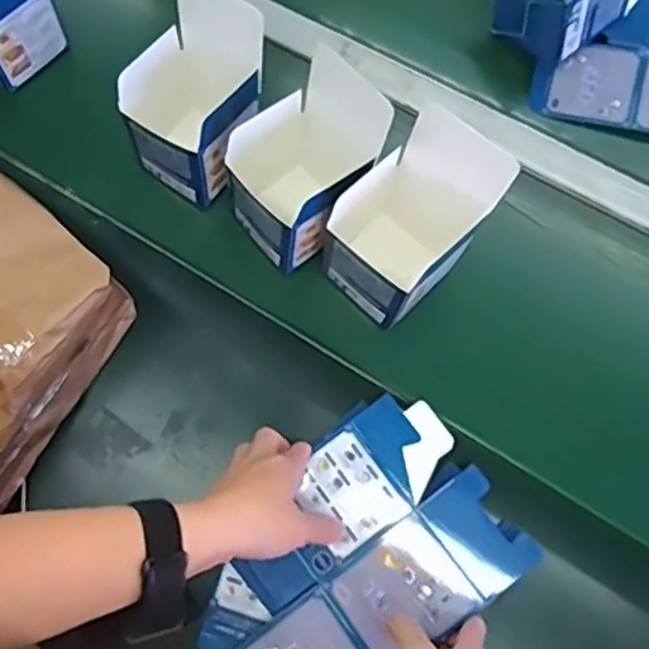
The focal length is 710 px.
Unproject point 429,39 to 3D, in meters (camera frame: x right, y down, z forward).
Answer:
(0.154, -0.418, 1.029)

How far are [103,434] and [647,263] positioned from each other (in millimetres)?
492

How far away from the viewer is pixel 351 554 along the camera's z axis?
0.55m

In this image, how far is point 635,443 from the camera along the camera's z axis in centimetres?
65.2

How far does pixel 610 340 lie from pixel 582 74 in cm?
25.0

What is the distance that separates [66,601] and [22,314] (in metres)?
0.21

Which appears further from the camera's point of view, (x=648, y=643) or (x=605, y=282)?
(x=605, y=282)

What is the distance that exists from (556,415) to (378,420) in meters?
0.19

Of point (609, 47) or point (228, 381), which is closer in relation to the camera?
point (228, 381)

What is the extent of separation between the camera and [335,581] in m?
0.55

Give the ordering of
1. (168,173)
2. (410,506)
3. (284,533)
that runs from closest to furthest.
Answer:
(284,533)
(410,506)
(168,173)

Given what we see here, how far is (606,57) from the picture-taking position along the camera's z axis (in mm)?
681

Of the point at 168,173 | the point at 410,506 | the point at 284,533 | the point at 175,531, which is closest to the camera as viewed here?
the point at 175,531

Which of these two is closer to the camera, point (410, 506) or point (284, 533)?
point (284, 533)

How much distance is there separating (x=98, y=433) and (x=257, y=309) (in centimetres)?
17.1

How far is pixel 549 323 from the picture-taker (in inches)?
26.70

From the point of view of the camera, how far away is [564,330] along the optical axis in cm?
67.4

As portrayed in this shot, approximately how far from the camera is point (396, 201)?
641 millimetres

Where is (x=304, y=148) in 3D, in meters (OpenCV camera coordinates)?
(-0.019, -0.163, 0.647)

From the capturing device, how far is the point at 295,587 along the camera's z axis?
544 millimetres

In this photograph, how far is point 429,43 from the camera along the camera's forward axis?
1.04m

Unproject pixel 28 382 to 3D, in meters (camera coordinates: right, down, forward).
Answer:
(-0.215, 0.043, 0.501)

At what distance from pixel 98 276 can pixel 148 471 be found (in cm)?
17.0
